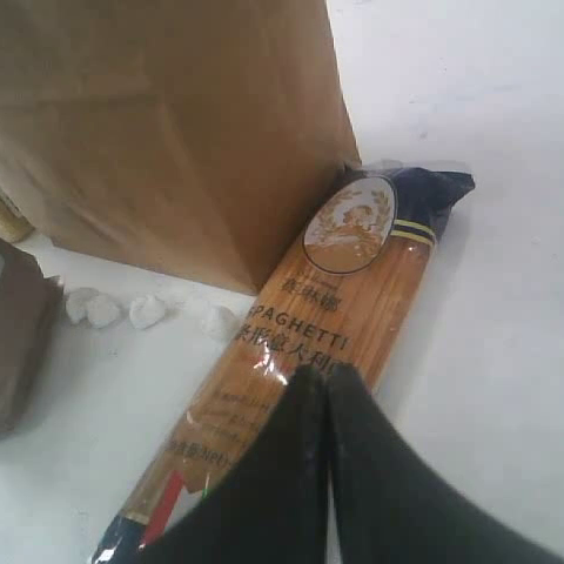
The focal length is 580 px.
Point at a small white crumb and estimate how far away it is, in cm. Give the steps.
Pixel: (146, 308)
Edge pixels: (131, 318), (162, 302)
Size in pixels = sqrt((162 - 131)^2 + (318 - 302)^2) = 35 px
Real size: about 2.1 cm
Distance = focal length * real size / size in pixels = 580 * 2.1 / 35 = 34.8 cm
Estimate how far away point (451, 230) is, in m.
0.347
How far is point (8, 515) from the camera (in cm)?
28.6
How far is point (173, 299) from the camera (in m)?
0.369
